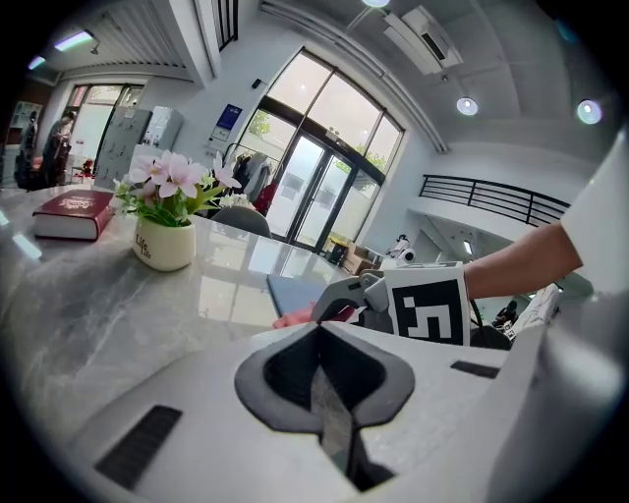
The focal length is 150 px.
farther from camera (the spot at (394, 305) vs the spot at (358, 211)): The spot at (358, 211)
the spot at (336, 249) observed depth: 3.57 m
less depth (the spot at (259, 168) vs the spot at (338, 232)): The spot at (259, 168)
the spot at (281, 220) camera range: 3.23 m
